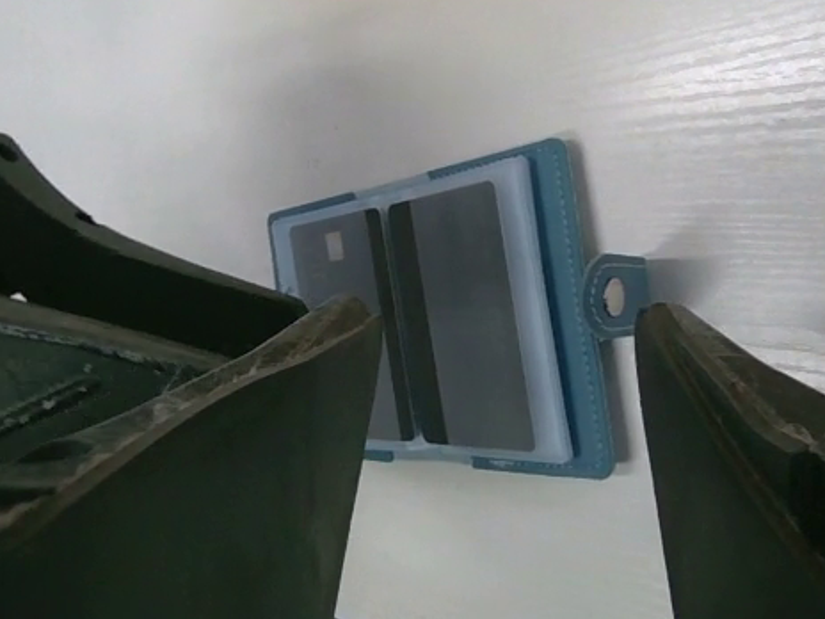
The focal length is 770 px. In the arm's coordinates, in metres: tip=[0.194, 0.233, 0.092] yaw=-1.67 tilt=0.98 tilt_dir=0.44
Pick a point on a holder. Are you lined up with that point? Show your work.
Holder: at (454, 329)
Spot straight below the gripper: (694, 271)
Error right in the image ≈ -0.083 m
Error up in the image ≈ -0.026 m
Image right, in the arm's axes = (cos(yaw), sin(yaw)) = (cos(-1.67), sin(-1.67)) = (-0.099, -0.995)
Image up, in the arm's axes = (-sin(yaw), cos(yaw)) = (0.995, -0.099)
Move = error right × image right + error up × image up = -0.083 × (-0.099, -0.995) + (-0.026) × (0.995, -0.099) = (-0.018, 0.085) m
Goal = tip + move = (0.194, 0.233) + (-0.018, 0.085) = (0.176, 0.318) m
Length of the move = √((-0.018)² + 0.085²) = 0.087 m
Lined up (within 0.02 m)? 0.087 ≥ 0.02, so no
